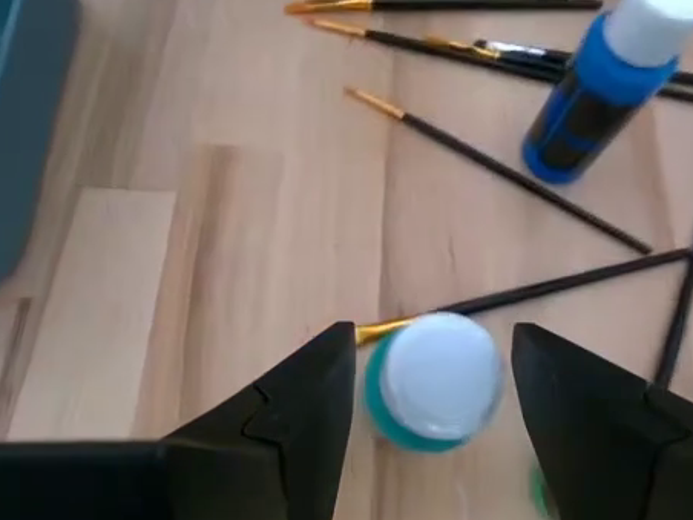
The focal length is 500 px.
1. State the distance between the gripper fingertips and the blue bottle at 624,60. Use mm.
About 122 millimetres.
